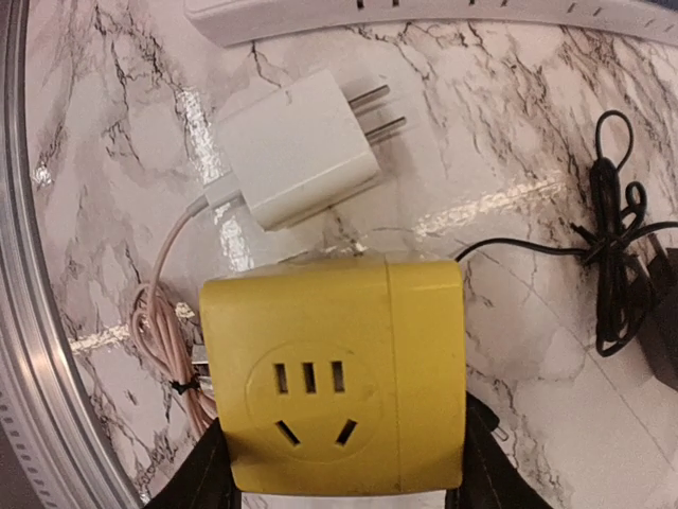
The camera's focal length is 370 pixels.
Say the depth of pixel (109, 62). I need it in centimetres. Leave out the unit.

14.9

Checking: how far is pixel (94, 336) from my camera right now (centimetres)? Leave out the unit.

15.7

What distance is pixel (222, 191) from the camera at (centimetres)? Leave out the unit.

12.4

Find the distance between pixel (524, 148) and the camera. I need it in centimetres. Leave out the unit.

12.1

Not the pixel distance, the real one: how far is pixel (596, 331) from pixel (629, 297) (centimetres)? Leave out the unit.

1.8

